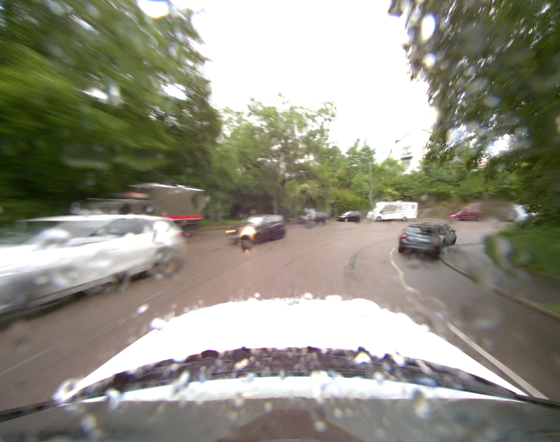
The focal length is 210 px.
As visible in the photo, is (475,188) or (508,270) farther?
(475,188)

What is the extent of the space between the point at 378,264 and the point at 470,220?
112 ft

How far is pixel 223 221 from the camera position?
2129cm

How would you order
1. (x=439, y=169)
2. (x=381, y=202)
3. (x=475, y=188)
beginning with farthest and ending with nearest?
(x=439, y=169)
(x=475, y=188)
(x=381, y=202)

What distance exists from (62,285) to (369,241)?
13690 mm

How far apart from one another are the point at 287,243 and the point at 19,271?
9.19 metres

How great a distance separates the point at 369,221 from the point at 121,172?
29.0 m

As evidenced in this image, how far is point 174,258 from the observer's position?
6.05 meters

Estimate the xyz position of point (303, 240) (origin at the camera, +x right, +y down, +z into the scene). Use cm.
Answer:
(113, 120, 1250)

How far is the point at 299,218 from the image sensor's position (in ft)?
96.0

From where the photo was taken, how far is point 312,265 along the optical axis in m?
6.68

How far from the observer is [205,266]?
6179 mm

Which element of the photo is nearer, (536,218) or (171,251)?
(171,251)

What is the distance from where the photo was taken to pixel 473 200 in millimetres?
35881

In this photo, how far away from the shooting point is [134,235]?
487cm

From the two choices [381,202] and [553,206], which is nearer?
[553,206]

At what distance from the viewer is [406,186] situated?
37.5m

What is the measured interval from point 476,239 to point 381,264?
16590 mm

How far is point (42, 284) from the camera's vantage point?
10.7ft

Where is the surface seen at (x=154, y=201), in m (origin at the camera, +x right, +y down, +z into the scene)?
(-6.76, -0.91, 10.90)

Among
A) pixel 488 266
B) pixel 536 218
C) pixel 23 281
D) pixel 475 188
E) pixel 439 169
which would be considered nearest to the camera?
pixel 23 281

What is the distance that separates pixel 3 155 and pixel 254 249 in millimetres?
11834

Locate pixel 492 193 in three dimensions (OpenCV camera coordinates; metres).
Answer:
(36.37, -4.57, 36.53)
